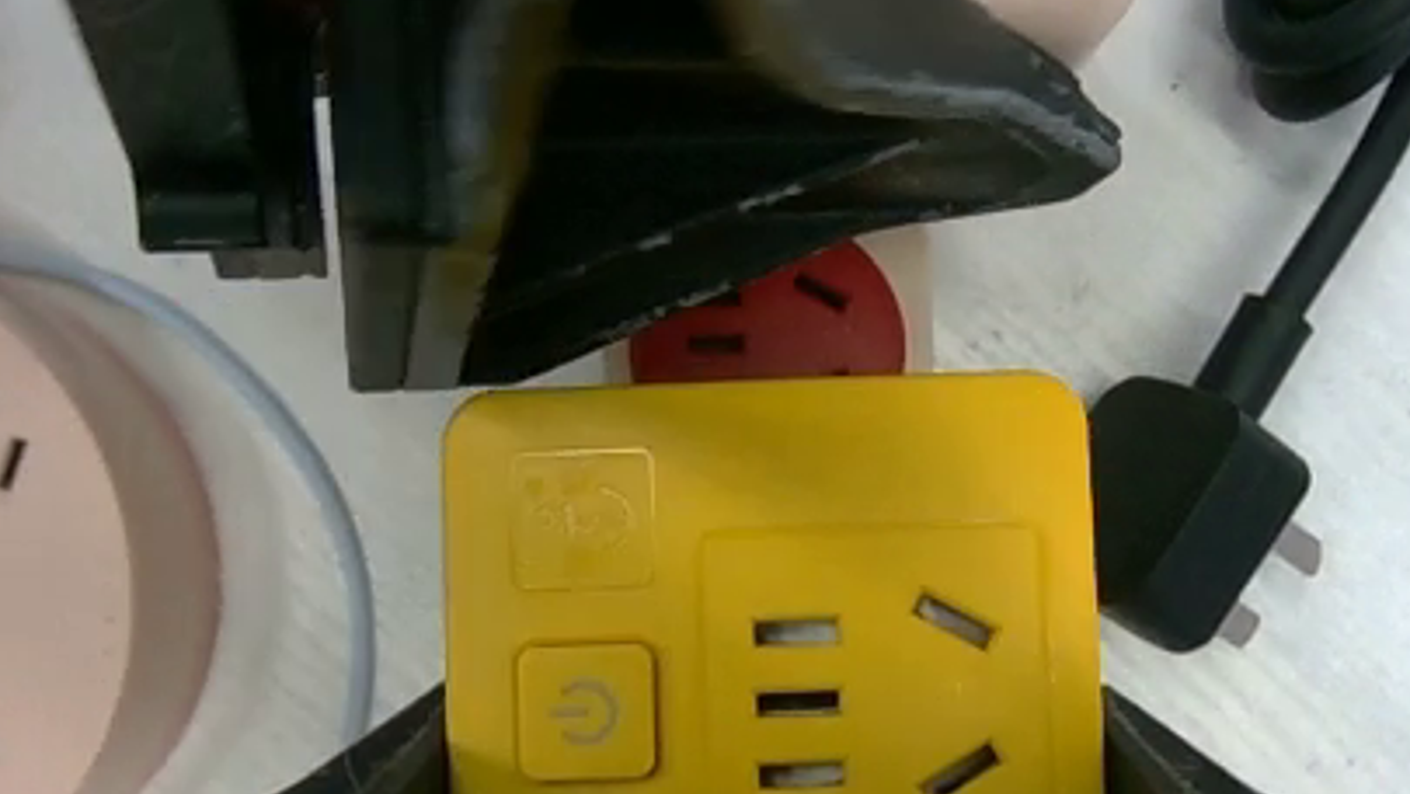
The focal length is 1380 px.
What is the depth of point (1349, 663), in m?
0.226
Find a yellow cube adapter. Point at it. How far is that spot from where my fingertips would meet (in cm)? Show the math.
Where the fingertips would meet: pixel (780, 716), depth: about 14.9 cm
Yellow cube adapter: pixel (778, 625), depth: about 11.9 cm
Ahead = object depth - fingertip depth = 11.9 - 14.9 = -3.0 cm
Right of the fingertips: about 0.0 cm
Down from the fingertips: about -1.1 cm
Straight-line distance = sqrt(ahead^2 + right^2 + down^2) = sqrt((-3.0)^2 + 0.0^2 + (-1.1)^2) = 3.2 cm
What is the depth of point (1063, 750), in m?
0.120
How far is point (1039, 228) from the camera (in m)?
0.221
